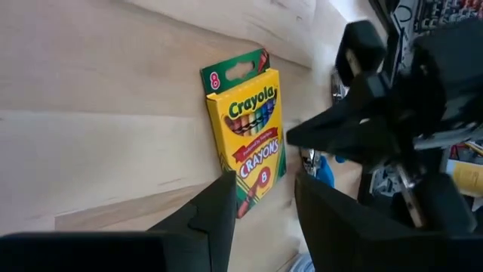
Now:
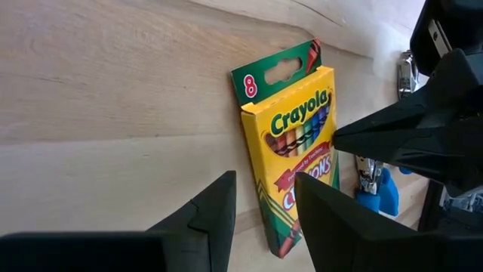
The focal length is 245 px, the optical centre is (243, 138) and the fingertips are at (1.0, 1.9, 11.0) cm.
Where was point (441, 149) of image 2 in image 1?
[356, 141]
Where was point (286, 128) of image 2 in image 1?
[241, 113]
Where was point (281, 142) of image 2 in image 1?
[237, 124]
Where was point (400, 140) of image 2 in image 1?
[332, 136]
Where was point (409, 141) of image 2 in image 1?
[337, 136]
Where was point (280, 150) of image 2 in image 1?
[236, 130]
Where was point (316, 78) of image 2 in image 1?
[265, 77]
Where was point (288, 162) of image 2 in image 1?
[243, 140]
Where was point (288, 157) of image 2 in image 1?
[243, 136]
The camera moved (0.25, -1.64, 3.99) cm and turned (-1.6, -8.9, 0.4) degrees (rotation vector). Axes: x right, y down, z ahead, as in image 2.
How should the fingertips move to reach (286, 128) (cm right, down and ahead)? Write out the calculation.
Same point in image 1: (241, 113)
Lens distortion: small
Corrected for the turn = (241, 113) rotated by (1.6, 8.9, -0.4) degrees = (279, 106)
Parallax in y = 106 - 128 = -22 px
Pixels from centre = 106 - 138 = -32 px
Depth = (focal length · move down - pixels from centre · move ahead) / parallax = (245 · (-1.64) - (-32) · 3.99) / (-22) = (-401.8 - (-127.68)) / (-22) = -274.12 / (-22) = 12.5 cm
Right of the camera = (x - centre x) · depth / focal length = (286 - 243) · 12.5 / 245 = 2.2 cm
Down from the camera = (y - centre y) · depth / focal length = (128 - 138) · 12.5 / 245 = -0.5 cm
From the fingertips = (right, down, depth) - fingertips = (2.2, -0.5, 12.5) - (1.0, 1.9, 11.0) = (1.2, -2.4, 1.5) cm
If I closed now, would that point be between the fingertips? no
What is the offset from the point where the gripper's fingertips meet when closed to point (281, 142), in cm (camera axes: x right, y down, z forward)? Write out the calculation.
Same point in image 1: (237, 124)
Lens distortion: small
Corrected for the turn = (237, 124) rotated by (1.6, 8.9, -0.4) degrees = (275, 117)
Parallax in y = 117 - 142 = -25 px
Pixels from centre = 117 - 138 = -21 px
Depth = (focal length · move down - pixels from centre · move ahead) / parallax = (245 · (-1.64) - (-21) · 3.99) / (-25) = (-401.8 - (-83.79)) / (-25) = -318.01 / (-25) = 12.7 cm
Right of the camera = (x - centre x) · depth / focal length = (281 - 243) · 12.7 / 245 = 2.0 cm
Down from the camera = (y - centre y) · depth / focal length = (142 - 138) · 12.7 / 245 = 0.2 cm
From the fingertips = (right, down, depth) - fingertips = (2.0, 0.2, 12.7) - (1.0, 1.9, 11.0) = (1.0, -1.7, 1.7) cm
If I closed now, would that point be between the fingertips? no
